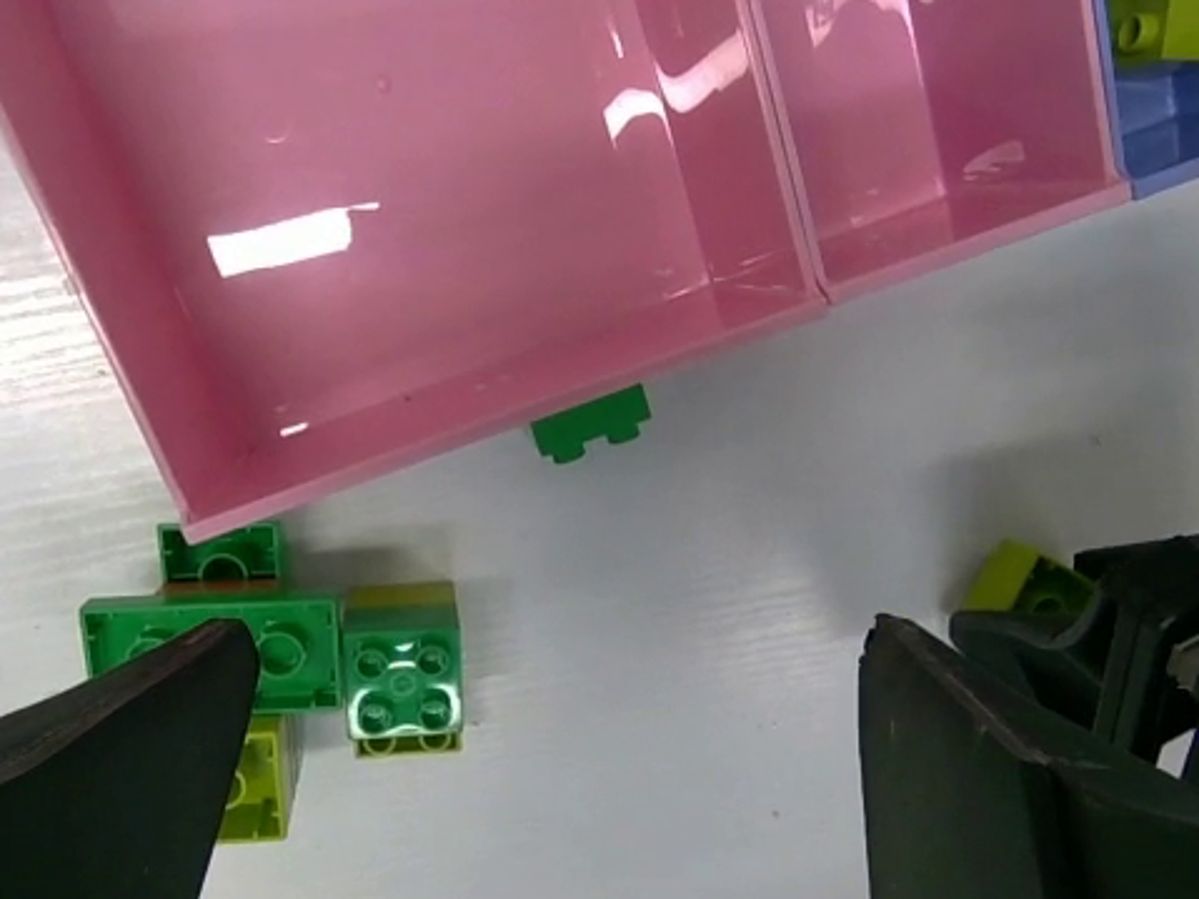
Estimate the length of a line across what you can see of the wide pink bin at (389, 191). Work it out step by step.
Real size ≈ 20.8 cm
Edges: (53, 231), (1030, 231)
Apparent size = 1030 − 53 = 977 px
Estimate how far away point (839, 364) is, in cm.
29.7
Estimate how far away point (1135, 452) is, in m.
0.319
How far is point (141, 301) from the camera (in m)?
0.232
